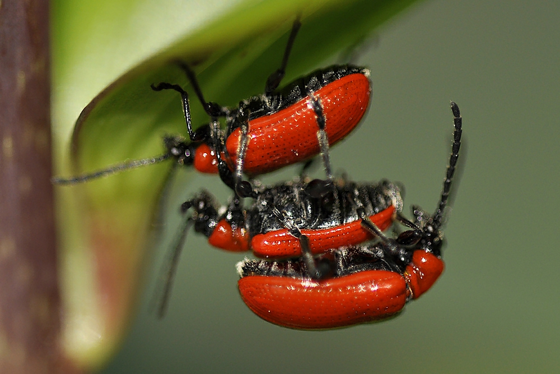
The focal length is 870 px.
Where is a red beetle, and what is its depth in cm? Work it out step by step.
Location: (266, 125)
Edge pixels: (55, 181), (369, 92)
Apparent size = √((369 - 55)² + (181 - 92)²) = 326 px
Real size ≈ 1.1 cm
Depth = focal length · real size / apparent size = 870 · 1.1 / 326 = 2.9 cm
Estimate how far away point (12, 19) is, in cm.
2.3
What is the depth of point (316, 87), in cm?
2.9
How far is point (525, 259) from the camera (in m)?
0.029
